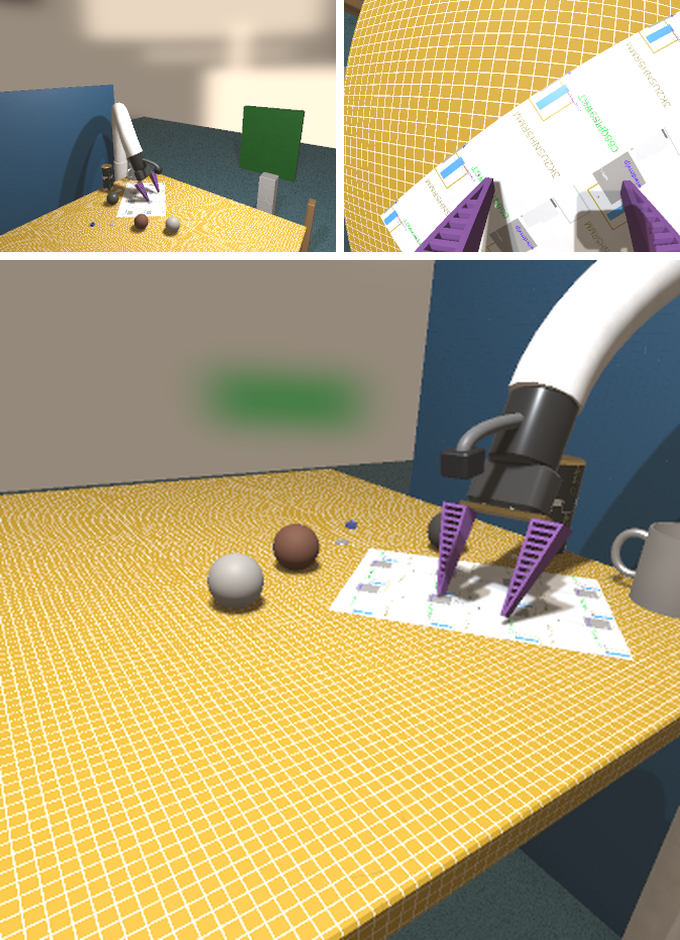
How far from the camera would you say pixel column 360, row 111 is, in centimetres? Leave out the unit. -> 19
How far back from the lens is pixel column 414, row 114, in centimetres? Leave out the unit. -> 17
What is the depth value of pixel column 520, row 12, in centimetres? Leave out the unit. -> 15
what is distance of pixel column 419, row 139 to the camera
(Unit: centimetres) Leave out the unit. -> 17
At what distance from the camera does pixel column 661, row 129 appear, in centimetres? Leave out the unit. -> 12
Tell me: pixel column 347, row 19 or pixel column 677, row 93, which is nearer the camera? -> pixel column 677, row 93
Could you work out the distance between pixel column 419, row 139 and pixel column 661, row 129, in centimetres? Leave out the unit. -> 17
